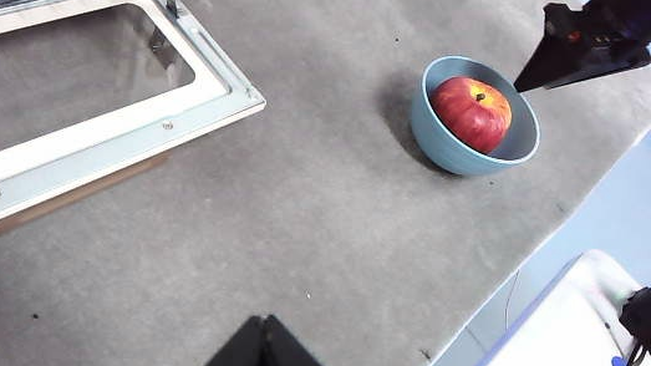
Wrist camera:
**Question:** which way should the gripper go, right or left, to line up with the blue bowl at [440, 143]?
**Answer:** right

**Question:** Which side should the gripper move toward to increase its distance from the red-and-yellow apple?
**Answer:** left

**Question:** Looking at this image, if the gripper moves 20 centimeters forward, will the fingertips stop short of the red-and-yellow apple? Yes or no?
**Answer:** yes

